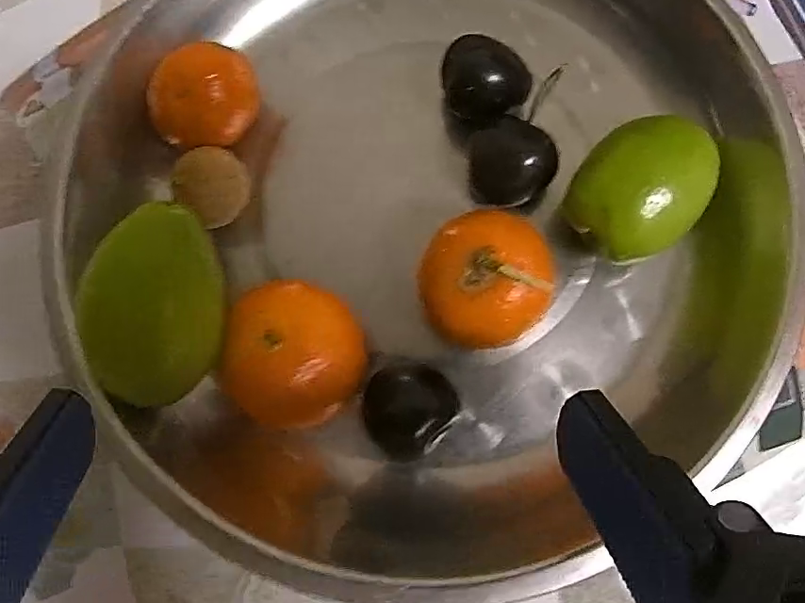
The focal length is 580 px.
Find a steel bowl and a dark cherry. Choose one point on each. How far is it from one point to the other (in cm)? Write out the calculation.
Steel bowl: pixel (767, 113), depth ~ 13.5 cm
Dark cherry: pixel (410, 409), depth ~ 14.3 cm
Offset across the image ~ 14.0 cm
Depth offset = 14.3 - 13.5 = 0.8 cm
Distance = sqrt(offset across the image**2 + depth offset**2) = sqrt(14.0**2 + 0.8**2) = 14.0 cm
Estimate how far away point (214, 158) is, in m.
0.18
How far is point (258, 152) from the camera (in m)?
0.20
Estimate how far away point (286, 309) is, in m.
0.15
